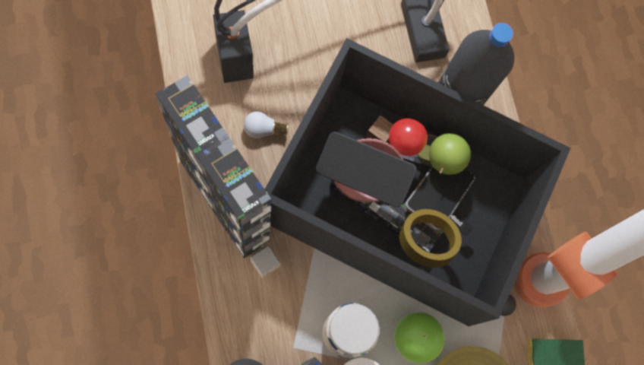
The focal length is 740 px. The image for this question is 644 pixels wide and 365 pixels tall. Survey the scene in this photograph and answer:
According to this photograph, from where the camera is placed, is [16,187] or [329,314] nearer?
[329,314]

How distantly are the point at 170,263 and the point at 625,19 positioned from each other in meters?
1.690

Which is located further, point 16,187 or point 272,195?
point 16,187

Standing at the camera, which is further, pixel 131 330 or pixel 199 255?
pixel 131 330

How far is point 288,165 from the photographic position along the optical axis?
1163mm

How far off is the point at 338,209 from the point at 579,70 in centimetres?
145.4

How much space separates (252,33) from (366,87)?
0.801 ft

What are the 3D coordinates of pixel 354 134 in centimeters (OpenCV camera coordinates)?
(5.8, -8.7, 133.4)

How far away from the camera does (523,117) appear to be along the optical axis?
7.763 ft

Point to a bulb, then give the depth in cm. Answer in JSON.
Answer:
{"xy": [263, 125], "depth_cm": 128.4}

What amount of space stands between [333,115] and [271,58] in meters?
0.158

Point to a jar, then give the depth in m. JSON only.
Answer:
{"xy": [351, 331], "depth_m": 1.138}

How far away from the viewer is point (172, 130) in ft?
3.523

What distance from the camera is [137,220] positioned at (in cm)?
218.4

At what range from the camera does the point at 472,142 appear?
130.4cm

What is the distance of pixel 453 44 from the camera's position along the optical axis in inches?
55.10

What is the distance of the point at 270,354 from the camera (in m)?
1.226

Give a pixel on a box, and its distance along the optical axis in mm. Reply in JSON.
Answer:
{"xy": [216, 166], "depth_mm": 975}

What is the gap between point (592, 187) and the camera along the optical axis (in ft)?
7.622

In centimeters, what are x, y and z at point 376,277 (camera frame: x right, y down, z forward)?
(9.2, 16.0, 125.1)
